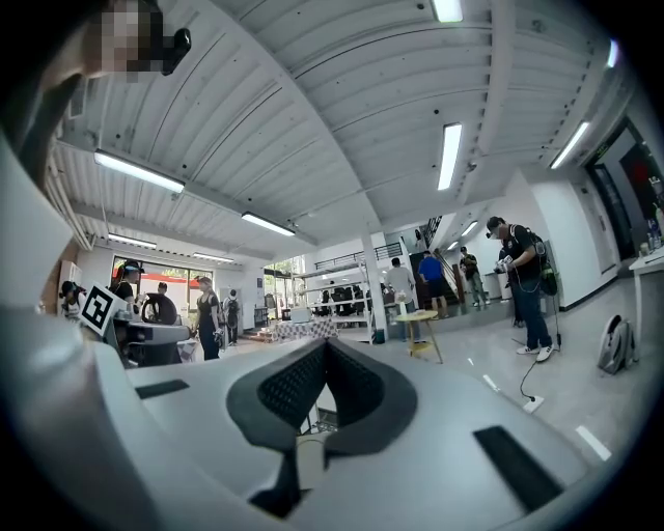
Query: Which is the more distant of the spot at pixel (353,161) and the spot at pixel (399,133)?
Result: It's the spot at pixel (353,161).
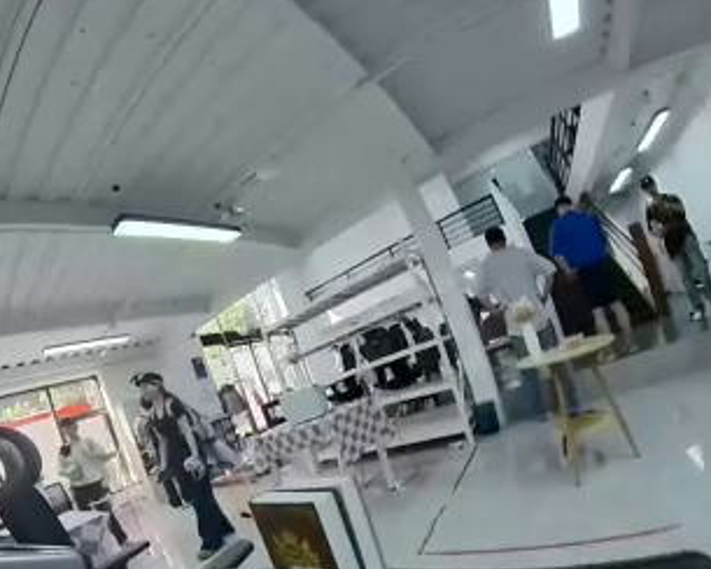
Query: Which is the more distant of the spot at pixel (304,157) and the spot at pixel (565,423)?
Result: It's the spot at pixel (304,157).
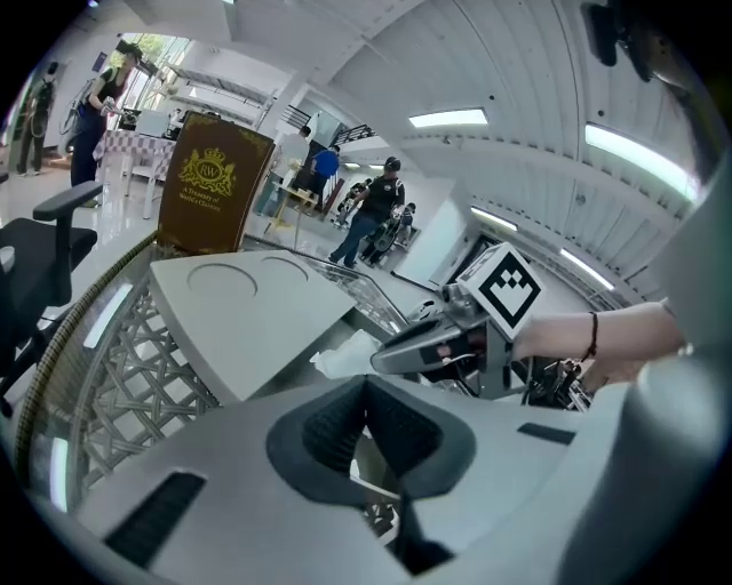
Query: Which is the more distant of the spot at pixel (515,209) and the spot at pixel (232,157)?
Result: It's the spot at pixel (515,209).
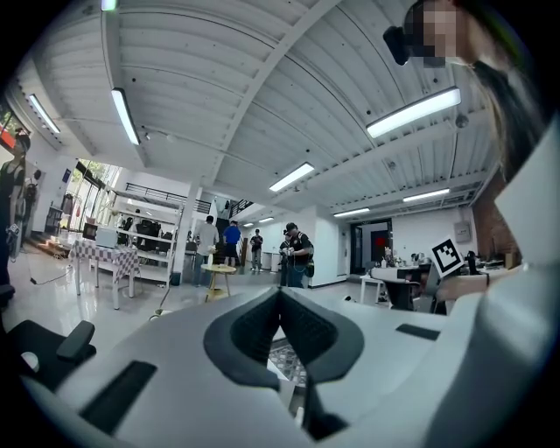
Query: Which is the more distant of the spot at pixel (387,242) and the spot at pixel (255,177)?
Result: It's the spot at pixel (387,242).
